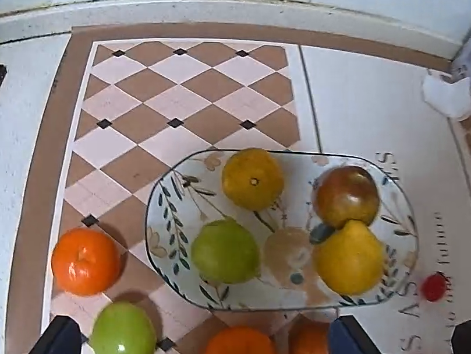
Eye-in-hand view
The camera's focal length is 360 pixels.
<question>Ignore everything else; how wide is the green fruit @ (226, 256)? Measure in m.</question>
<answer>For the green fruit @ (226, 256), the width is 0.058 m.</answer>
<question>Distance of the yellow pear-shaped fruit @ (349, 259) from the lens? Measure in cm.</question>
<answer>The yellow pear-shaped fruit @ (349, 259) sits 28.2 cm from the camera.</answer>
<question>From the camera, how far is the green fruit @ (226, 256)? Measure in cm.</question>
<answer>From the lens, the green fruit @ (226, 256) is about 29.0 cm away.</answer>
